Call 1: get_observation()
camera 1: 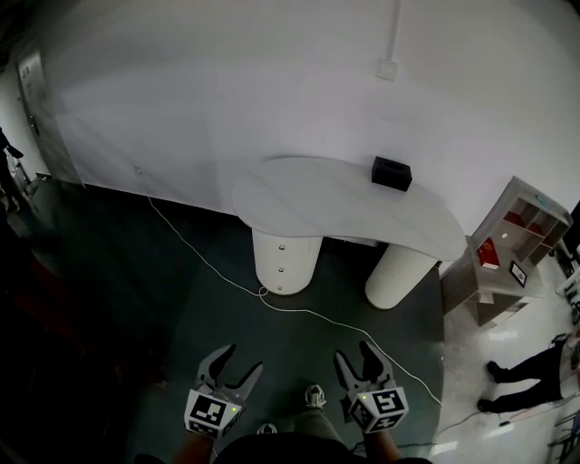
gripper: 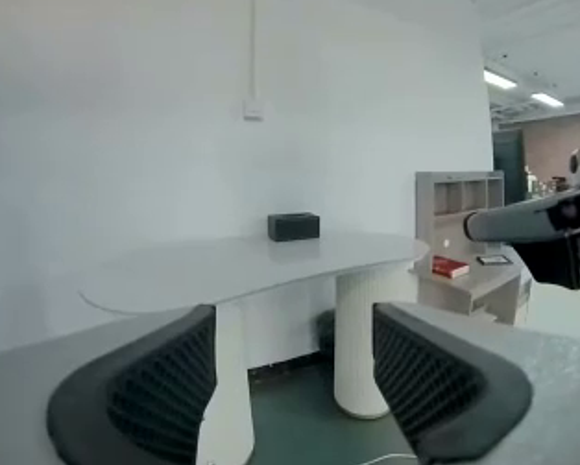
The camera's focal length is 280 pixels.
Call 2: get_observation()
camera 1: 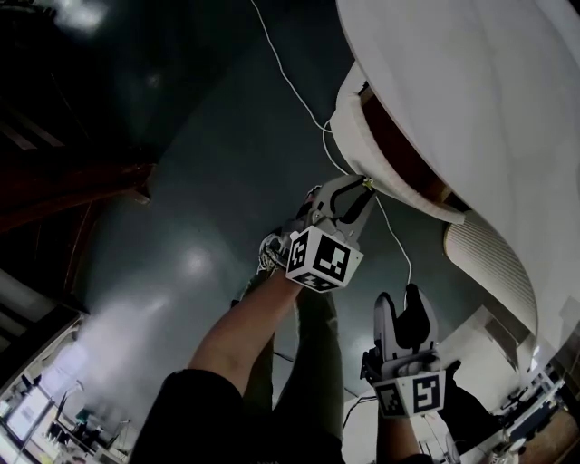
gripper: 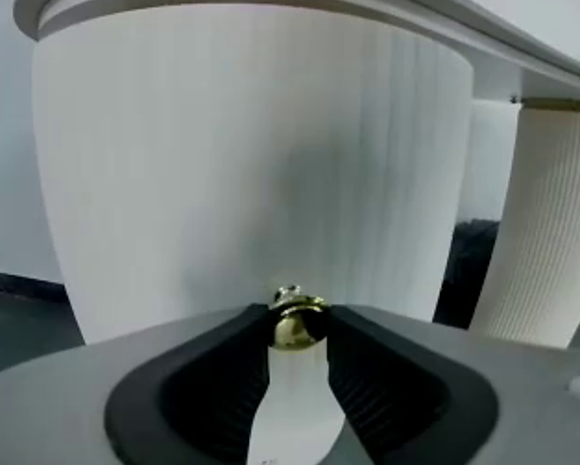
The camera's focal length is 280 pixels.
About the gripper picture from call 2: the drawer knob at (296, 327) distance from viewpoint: 0.4 feet
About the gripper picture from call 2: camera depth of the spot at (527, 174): 1.6 feet
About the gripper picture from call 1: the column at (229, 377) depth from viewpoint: 2.6 feet
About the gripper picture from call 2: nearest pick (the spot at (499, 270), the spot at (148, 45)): The spot at (148, 45)
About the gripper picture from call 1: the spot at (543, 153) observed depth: 15.4 feet
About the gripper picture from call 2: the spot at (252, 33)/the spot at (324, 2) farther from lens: The spot at (324, 2)
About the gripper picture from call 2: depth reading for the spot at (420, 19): 0.5 feet
